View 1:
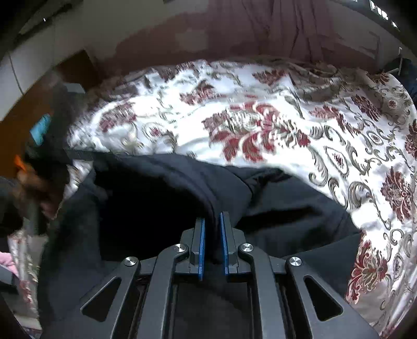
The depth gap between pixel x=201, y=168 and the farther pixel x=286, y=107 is 127 mm.
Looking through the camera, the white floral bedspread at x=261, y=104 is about 276 mm away.
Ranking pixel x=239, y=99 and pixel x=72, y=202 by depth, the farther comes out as pixel x=239, y=99.
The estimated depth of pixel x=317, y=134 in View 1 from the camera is 244 mm.
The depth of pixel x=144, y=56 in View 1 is 842 mm.
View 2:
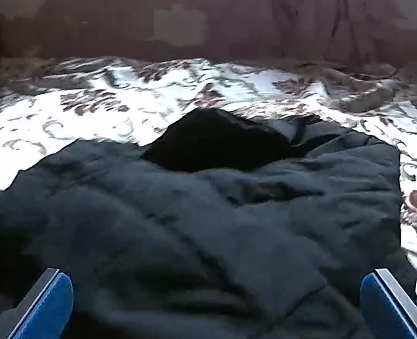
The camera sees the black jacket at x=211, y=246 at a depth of 264 mm.
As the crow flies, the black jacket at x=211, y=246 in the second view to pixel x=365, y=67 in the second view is 1061 mm.
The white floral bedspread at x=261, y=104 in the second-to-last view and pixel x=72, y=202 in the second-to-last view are 403 mm apart.
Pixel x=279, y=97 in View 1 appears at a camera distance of 320 mm.
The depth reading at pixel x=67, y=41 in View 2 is 1442 mm.
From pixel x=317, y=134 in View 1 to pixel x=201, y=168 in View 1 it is 236 mm.
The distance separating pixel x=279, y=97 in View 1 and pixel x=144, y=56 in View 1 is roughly 1054 mm.
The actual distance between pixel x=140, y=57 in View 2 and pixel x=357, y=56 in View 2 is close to 838 mm.
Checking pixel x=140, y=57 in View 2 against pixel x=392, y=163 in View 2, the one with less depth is pixel x=392, y=163 in View 2.
